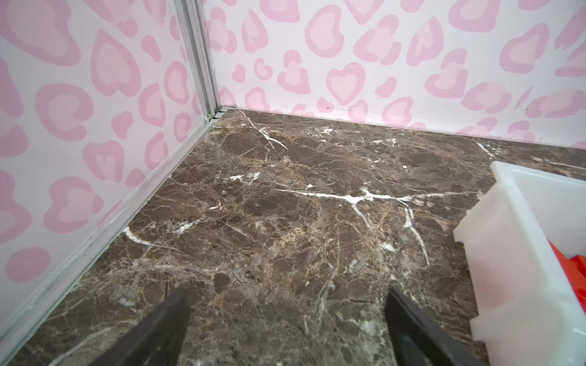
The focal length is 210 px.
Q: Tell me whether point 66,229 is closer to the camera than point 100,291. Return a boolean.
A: false
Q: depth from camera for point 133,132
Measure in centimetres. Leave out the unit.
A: 32.4
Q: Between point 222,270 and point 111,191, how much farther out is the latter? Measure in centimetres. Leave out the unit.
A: 10.1
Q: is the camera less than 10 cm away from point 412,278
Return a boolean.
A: false
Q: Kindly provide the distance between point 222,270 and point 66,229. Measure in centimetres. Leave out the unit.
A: 21.7
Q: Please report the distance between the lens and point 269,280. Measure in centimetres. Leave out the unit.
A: 19.6
